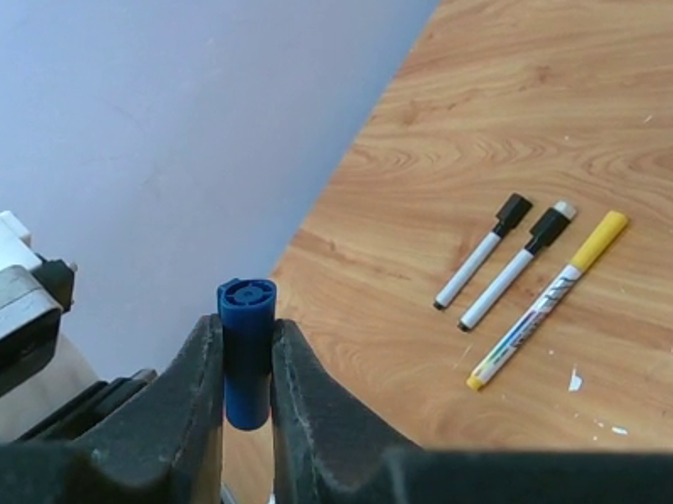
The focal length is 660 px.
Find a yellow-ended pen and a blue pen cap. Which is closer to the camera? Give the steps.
Yellow-ended pen: pixel (614, 225), depth ≈ 39.7 cm
Blue pen cap: pixel (247, 300), depth ≈ 13.6 cm
Depths: 13.6 < 39.7
Closer to the camera: blue pen cap
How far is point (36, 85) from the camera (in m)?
0.760
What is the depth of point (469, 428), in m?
0.415
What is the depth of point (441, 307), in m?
0.500
